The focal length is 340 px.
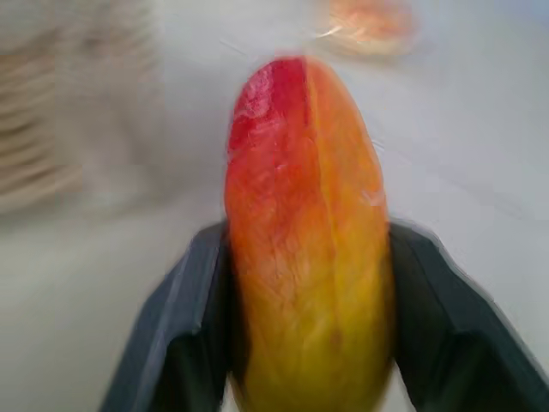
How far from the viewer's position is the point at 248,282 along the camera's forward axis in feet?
0.21

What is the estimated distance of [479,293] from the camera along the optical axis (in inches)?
2.38

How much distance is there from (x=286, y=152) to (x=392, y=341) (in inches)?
1.71

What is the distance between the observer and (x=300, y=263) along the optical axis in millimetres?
61

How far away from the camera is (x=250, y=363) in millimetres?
64

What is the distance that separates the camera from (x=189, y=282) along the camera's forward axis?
0.198ft

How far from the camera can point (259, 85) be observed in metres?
0.08

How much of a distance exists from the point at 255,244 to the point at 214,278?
0.40 inches

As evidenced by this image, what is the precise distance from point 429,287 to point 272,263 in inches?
1.11

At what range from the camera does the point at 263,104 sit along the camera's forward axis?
7.7 centimetres

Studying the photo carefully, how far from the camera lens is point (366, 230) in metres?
0.07

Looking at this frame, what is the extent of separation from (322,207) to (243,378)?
0.121 ft

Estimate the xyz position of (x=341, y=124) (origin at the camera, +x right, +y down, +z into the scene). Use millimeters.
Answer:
(16, -18, 75)

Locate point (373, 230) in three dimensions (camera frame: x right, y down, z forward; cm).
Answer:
(2.1, 0.5, 6.8)

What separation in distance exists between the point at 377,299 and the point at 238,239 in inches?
1.16

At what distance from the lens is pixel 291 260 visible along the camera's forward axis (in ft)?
0.20

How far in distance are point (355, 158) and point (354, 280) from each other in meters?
0.03

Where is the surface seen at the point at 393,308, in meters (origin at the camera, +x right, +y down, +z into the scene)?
(0.025, 0.021, 0.068)
